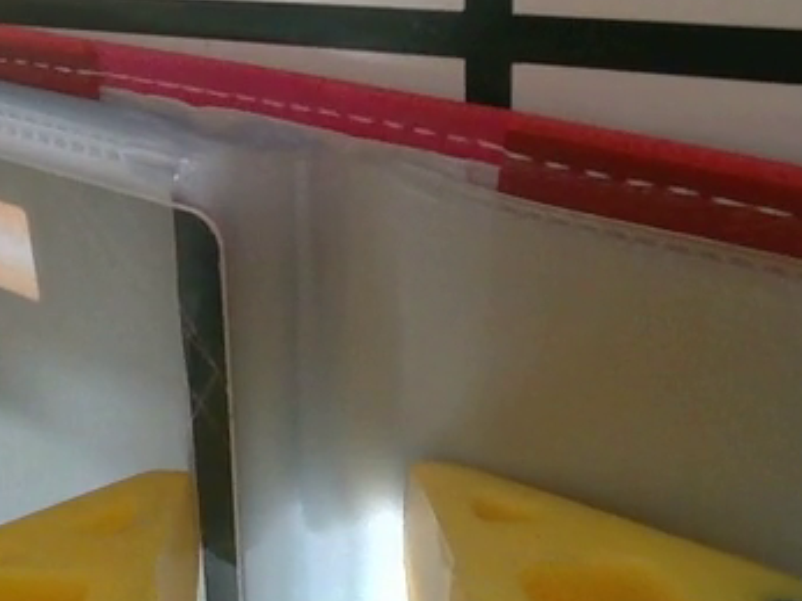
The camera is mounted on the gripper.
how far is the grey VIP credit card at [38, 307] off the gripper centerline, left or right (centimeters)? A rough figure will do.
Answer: Left: 3 centimeters.
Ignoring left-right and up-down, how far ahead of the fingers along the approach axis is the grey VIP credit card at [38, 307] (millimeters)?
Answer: About 12 millimeters.
